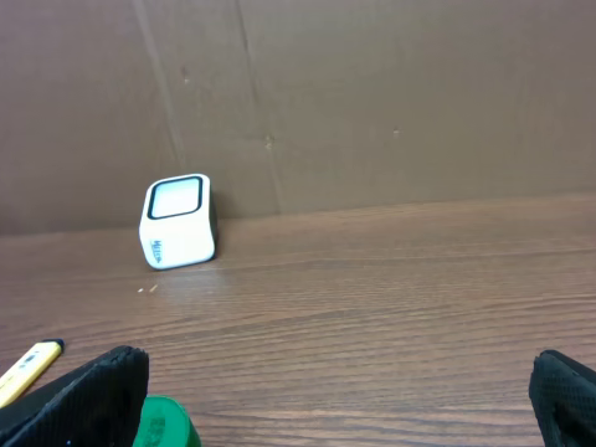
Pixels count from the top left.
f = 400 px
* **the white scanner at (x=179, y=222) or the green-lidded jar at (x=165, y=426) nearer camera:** green-lidded jar
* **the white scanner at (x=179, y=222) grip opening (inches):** 4
